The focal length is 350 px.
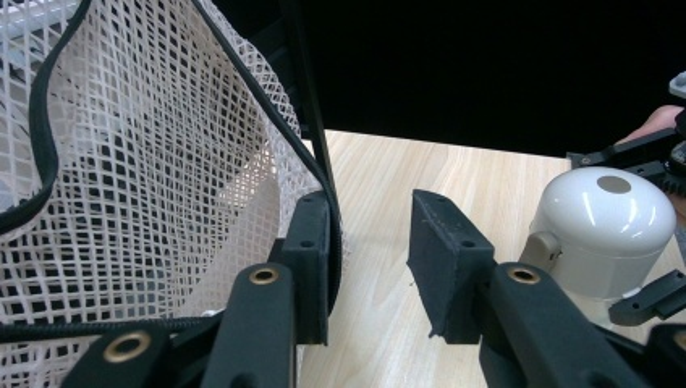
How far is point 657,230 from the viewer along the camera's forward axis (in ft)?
0.57

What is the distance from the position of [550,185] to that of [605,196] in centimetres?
2.7

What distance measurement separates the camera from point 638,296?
0.19m

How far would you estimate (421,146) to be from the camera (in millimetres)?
506

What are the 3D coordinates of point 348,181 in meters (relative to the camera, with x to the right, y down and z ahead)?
(0.007, -0.017, 0.468)

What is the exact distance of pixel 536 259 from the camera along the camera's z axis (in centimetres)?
19.7

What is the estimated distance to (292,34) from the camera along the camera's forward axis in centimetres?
25.4

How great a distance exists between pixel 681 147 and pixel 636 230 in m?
0.08

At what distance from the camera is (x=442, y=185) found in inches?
17.42

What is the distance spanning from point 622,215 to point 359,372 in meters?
0.22

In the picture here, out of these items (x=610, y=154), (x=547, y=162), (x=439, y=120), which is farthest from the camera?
(x=439, y=120)

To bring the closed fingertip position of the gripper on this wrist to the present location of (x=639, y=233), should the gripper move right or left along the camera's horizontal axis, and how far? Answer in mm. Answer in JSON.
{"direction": "right", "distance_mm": 138}

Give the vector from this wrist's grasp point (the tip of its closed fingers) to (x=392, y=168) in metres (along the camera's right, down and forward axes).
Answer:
(0.057, -0.042, 0.362)

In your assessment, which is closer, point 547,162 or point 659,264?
point 659,264

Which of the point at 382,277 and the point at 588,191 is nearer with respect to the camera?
the point at 588,191

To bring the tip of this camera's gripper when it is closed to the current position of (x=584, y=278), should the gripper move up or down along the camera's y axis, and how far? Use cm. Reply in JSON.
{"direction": "down", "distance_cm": 3.9}

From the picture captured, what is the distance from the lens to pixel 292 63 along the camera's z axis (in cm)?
26.6

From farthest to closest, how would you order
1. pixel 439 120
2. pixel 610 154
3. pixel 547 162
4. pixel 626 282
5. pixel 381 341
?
pixel 439 120 > pixel 547 162 > pixel 381 341 > pixel 610 154 > pixel 626 282

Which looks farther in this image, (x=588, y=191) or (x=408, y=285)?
(x=408, y=285)

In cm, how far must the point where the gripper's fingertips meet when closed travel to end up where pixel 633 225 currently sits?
14.9

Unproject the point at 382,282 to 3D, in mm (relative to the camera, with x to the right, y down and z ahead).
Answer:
(39, 87, 350)

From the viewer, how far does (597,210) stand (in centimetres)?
18.1

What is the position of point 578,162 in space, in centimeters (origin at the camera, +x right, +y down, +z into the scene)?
(29.7, -4.0, 44.0)

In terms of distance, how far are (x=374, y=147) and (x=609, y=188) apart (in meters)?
0.35

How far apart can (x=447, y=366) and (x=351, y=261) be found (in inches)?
5.34

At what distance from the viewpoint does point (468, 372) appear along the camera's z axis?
0.28m

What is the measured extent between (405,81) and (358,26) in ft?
0.51
